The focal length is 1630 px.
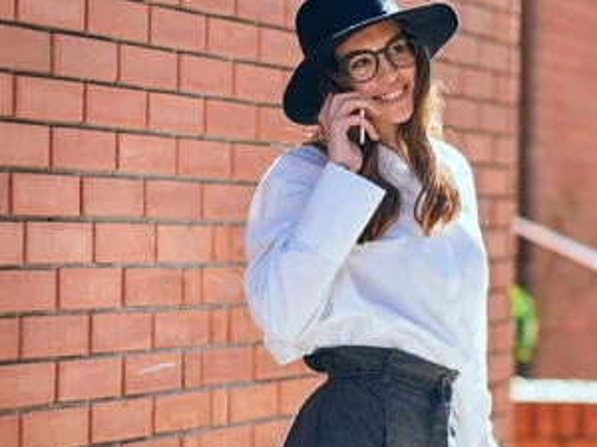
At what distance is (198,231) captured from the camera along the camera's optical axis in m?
3.63

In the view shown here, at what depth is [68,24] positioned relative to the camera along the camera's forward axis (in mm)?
3229

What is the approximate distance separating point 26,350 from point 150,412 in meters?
0.43

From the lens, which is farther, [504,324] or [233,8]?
[504,324]

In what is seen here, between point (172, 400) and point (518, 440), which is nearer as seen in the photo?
point (172, 400)

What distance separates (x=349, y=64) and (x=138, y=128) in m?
0.63

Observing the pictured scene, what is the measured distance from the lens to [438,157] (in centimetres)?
305

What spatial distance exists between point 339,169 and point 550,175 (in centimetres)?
603

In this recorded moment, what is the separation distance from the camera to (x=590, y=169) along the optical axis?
915cm

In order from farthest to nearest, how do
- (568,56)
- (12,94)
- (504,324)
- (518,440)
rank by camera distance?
1. (568,56)
2. (518,440)
3. (504,324)
4. (12,94)

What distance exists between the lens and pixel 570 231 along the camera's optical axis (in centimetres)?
888

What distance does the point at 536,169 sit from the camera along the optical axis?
848 cm

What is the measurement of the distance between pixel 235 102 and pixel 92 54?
533 mm

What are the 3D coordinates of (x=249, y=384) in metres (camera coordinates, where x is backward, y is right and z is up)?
(-3.81, -0.11, -0.38)

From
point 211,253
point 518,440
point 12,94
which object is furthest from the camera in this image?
point 518,440

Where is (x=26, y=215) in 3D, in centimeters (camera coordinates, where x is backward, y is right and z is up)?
(-313, -52, 2)

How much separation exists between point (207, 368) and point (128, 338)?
1.01 feet

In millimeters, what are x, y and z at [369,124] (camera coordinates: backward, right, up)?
(-2895, 125, 177)

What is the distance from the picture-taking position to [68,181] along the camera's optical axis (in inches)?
127

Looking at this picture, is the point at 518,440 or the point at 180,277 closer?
the point at 180,277

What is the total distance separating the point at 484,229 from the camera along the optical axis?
4.68m

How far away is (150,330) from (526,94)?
17.4 ft

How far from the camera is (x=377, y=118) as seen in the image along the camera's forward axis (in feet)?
9.88
